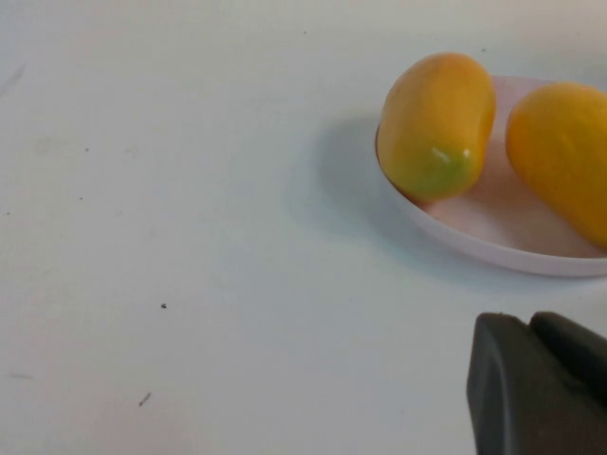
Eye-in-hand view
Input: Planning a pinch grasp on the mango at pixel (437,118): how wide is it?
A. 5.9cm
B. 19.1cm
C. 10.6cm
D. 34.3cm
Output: A
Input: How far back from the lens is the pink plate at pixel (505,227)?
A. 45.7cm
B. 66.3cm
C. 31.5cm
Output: C
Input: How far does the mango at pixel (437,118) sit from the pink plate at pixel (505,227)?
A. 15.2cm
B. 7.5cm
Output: B
